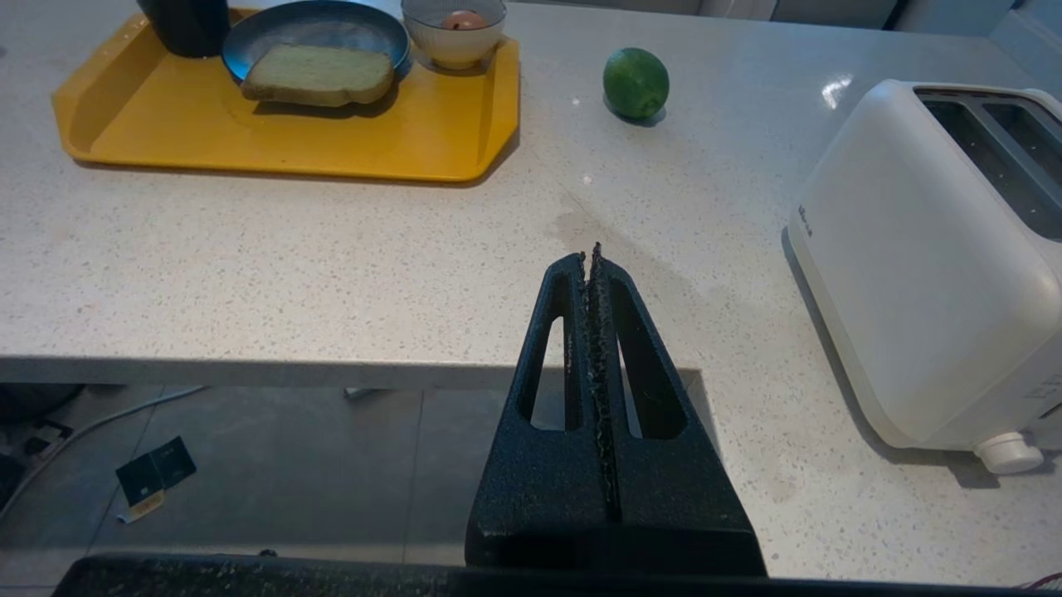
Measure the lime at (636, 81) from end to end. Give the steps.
Physical span ~ 7.2 cm
Edge pixels: (636, 48), (636, 118)
Span in pixels = 118 - 48 = 70 px
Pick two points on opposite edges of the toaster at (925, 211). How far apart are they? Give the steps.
Physical span ~ 24.3 cm
Edge pixels: (925, 83), (925, 448)
Span in pixels = 448 - 83 = 365 px
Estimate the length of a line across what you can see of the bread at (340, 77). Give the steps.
Physical span ~ 13.8 cm
Edge pixels: (250, 71), (392, 81)
Span in pixels = sqrt((392 - 250)**2 + (81 - 71)**2) = 142 px
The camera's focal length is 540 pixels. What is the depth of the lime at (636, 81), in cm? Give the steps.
Distance from the camera = focal length * physical span / span in pixels = 540 * 7.2 / 70 = 55.5 cm
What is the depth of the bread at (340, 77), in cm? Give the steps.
Distance from the camera = focal length * physical span / span in pixels = 540 * 13.8 / 142 = 52.5 cm
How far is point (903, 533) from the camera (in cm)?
33.4
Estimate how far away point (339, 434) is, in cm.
123.3
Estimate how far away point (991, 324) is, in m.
0.27
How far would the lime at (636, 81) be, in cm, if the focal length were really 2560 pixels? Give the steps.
Distance from the camera = focal length * physical span / span in pixels = 2560 * 7.2 / 70 = 263.3 cm
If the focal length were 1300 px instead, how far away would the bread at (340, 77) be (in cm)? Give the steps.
Distance from the camera = focal length * physical span / span in pixels = 1300 * 13.8 / 142 = 126.3 cm
